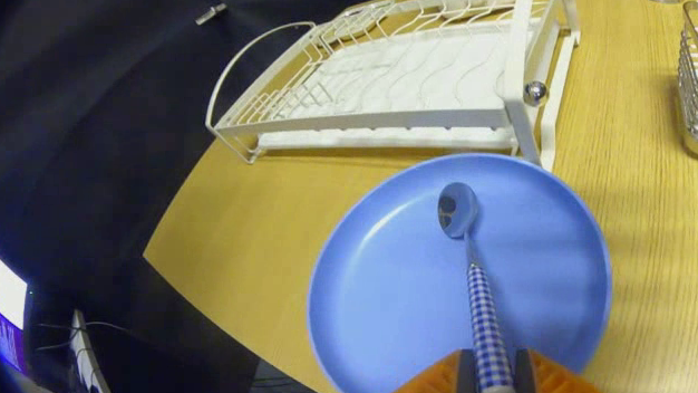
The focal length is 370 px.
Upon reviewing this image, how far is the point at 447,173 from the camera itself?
24.1 centimetres

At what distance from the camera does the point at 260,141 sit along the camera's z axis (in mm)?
464

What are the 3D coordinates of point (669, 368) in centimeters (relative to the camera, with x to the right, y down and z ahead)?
(14.5, 10.1, 10.7)

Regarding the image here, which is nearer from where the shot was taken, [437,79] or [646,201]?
[646,201]

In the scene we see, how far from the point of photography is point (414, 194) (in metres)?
0.253

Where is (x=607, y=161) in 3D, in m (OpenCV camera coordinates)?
(0.175, -0.031, 0.205)

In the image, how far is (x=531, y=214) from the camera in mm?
195

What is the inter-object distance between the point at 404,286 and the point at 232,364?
3.812 feet

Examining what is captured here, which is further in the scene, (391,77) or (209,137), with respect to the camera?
(209,137)

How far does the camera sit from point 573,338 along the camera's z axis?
137mm

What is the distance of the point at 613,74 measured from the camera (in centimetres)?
25.3

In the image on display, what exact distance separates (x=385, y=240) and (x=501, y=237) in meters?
0.080

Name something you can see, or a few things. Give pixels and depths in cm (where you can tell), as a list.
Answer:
- dish rack (399, 73): 41.3 cm
- plate (399, 297): 22.0 cm
- spoon (476, 284)

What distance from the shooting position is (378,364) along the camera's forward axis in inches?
7.79

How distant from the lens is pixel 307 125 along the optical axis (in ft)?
1.028

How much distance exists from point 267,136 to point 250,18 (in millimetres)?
682

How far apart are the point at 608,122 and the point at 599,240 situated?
0.148m

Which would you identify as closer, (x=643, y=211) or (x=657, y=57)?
(x=643, y=211)
